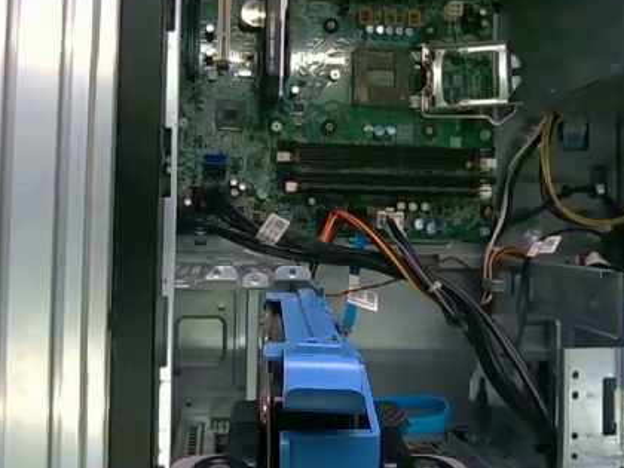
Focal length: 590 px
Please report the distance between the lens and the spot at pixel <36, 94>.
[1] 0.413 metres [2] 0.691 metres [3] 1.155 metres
1

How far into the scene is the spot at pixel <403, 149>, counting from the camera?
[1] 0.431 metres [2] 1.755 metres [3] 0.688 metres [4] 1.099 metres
1

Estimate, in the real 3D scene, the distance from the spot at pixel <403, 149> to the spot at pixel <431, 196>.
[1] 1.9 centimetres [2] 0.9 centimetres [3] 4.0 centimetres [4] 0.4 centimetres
3

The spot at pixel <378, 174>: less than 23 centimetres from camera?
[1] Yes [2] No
2

